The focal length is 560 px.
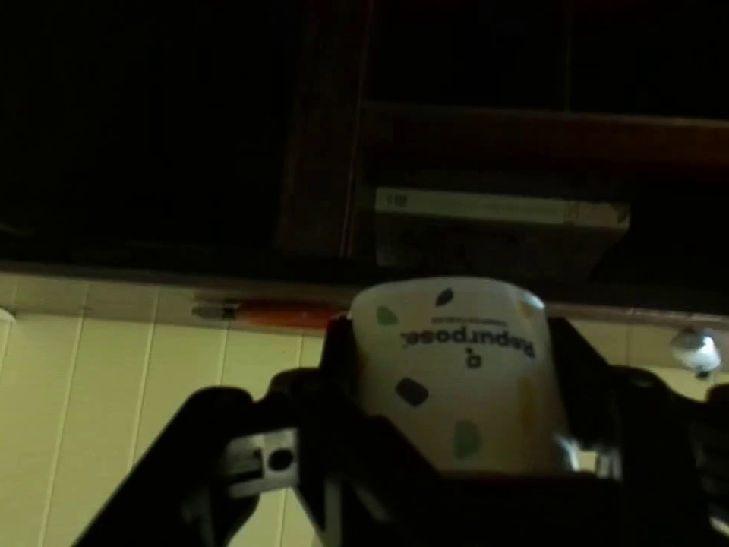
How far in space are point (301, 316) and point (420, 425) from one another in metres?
0.217

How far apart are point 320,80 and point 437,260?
25.1 cm

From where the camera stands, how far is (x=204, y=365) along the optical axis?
0.551 m

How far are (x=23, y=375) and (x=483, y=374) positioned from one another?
0.576 metres

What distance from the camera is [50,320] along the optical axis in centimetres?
56.7

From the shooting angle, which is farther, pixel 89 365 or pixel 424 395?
pixel 89 365

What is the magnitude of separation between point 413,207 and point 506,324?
0.348 metres

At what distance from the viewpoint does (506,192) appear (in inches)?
18.77

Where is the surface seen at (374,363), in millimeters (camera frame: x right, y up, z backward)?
(3, -23, -141)

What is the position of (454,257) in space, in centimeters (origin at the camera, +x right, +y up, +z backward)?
(8.7, 1.6, -54.4)

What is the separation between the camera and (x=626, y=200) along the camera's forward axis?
1.528 feet

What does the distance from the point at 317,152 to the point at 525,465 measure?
0.254 meters

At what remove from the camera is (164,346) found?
555mm

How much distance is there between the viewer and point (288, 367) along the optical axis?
0.552 m

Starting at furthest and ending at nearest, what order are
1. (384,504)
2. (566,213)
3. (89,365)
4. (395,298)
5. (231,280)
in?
(89,365) → (566,213) → (231,280) → (395,298) → (384,504)

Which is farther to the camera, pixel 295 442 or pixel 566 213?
pixel 566 213

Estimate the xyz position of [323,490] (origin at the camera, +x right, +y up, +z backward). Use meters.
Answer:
(-0.008, -0.042, -0.106)

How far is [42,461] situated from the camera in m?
0.542

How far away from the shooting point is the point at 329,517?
0.105 metres

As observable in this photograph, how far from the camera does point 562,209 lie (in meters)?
0.469

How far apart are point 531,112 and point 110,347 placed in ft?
1.489

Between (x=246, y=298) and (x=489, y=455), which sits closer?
(x=489, y=455)

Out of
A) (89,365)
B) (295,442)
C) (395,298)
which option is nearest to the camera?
(295,442)
